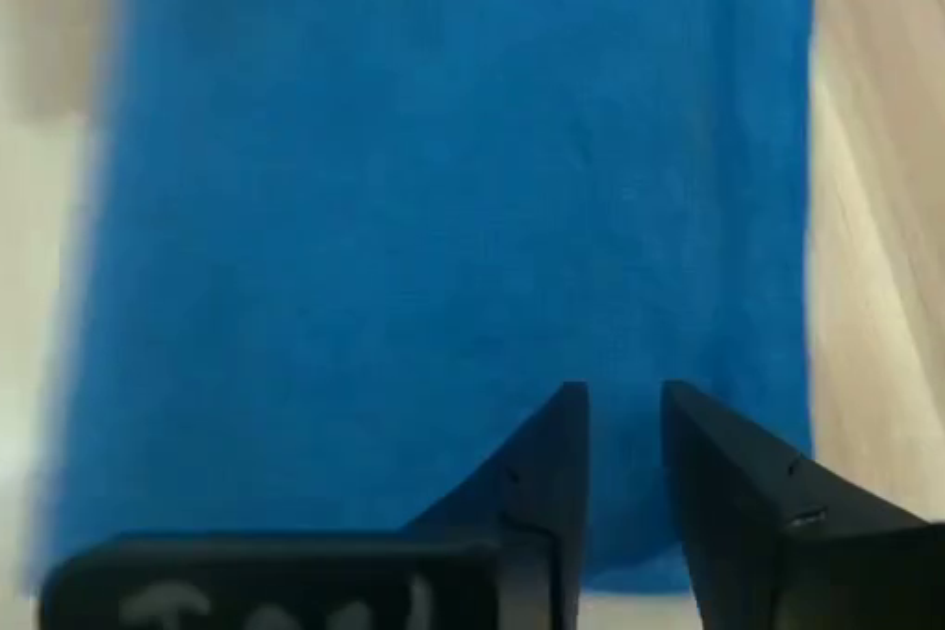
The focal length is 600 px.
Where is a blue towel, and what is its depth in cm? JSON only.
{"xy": [454, 165], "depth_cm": 12.2}
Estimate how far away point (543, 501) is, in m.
0.063
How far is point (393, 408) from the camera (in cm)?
11.6
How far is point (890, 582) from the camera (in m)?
0.041
